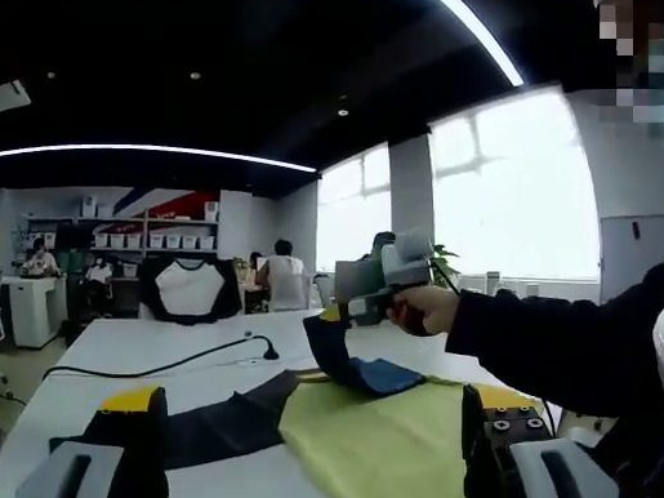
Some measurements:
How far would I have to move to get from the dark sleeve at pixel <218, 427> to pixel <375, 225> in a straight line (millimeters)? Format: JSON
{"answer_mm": 3458}
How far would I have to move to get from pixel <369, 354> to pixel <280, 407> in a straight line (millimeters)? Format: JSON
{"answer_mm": 348}
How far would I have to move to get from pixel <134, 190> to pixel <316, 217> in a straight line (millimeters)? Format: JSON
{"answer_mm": 3688}
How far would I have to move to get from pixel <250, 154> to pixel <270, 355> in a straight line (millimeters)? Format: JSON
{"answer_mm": 4048}
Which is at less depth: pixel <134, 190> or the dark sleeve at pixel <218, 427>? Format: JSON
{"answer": "dark sleeve at pixel <218, 427>"}
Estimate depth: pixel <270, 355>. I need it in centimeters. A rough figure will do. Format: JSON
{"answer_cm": 60}
